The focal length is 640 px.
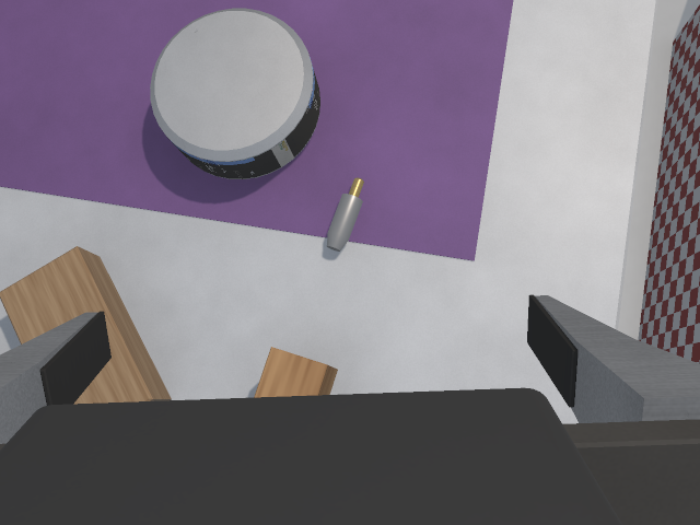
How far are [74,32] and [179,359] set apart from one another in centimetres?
20.6

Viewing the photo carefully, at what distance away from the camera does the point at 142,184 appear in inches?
13.94

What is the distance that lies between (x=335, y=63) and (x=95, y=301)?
7.08 inches

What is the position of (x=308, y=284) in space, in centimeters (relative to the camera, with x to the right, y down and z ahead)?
(-2.1, 1.2, 33.4)

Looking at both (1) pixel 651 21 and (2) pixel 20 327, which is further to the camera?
(1) pixel 651 21

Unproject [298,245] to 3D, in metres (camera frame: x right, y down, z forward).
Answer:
(-0.027, -0.009, 0.339)

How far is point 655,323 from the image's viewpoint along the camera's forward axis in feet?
3.706

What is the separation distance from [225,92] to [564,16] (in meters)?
0.189

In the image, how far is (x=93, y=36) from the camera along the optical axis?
37.7cm

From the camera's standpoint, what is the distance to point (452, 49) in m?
0.353

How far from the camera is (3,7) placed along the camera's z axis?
0.388m

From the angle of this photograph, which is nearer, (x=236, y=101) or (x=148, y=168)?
(x=236, y=101)

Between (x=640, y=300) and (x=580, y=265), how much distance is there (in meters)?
1.003

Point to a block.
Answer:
(77, 295)

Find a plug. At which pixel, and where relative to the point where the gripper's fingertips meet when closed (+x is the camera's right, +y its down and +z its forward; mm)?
(345, 217), offset (5, -38, 173)

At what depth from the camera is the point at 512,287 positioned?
32.3cm

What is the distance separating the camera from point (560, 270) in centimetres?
32.3

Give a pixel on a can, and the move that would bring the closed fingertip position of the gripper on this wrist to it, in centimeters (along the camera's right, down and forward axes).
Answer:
(236, 93), offset (-4.9, -10.0, 16.7)

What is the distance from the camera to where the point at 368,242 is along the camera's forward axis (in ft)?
1.098
